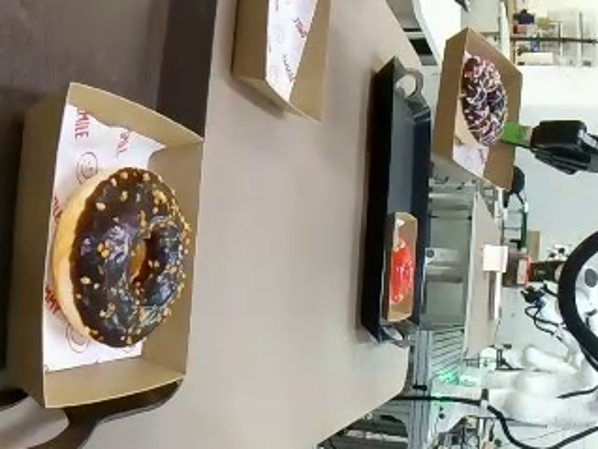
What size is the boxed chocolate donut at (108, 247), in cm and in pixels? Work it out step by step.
Physical size ≈ 15.0 cm
Edge pixels: (93, 400), (115, 97)
Size in the image = √((115 − 93)² + (400 − 97)²) = 304 px
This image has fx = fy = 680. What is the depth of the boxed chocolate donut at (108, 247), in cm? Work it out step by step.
Depth = focal length × physical size / size in the image = 680 × 15.0 / 304 = 33.6 cm
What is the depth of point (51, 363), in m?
0.320
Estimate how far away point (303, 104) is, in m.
0.600
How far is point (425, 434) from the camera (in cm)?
248.6
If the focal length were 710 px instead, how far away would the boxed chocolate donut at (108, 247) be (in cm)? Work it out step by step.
Depth = focal length × physical size / size in the image = 710 × 15.0 / 304 = 35.0 cm
